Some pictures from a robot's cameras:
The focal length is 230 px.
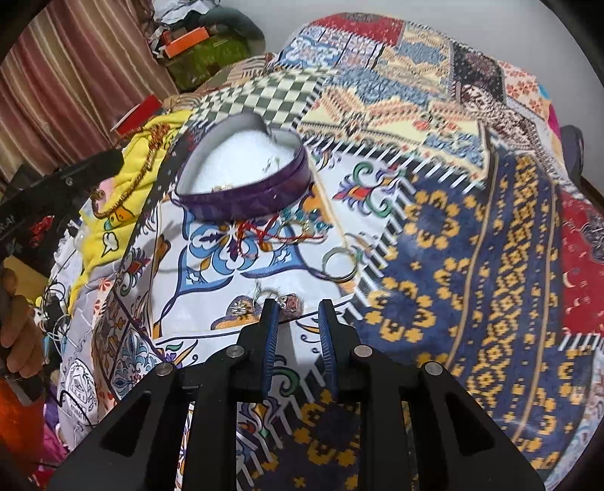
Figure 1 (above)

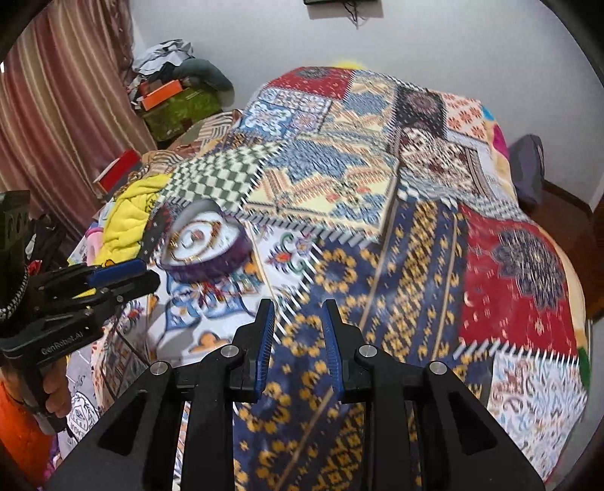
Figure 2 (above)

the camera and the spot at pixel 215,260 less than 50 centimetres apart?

yep

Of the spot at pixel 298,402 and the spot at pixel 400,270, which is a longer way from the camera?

the spot at pixel 400,270

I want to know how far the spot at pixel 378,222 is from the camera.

21.5 centimetres

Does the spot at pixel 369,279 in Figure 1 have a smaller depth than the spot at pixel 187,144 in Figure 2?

yep

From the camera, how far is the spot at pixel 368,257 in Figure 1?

13.9 centimetres

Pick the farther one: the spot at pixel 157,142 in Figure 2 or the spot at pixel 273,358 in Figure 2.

the spot at pixel 157,142 in Figure 2

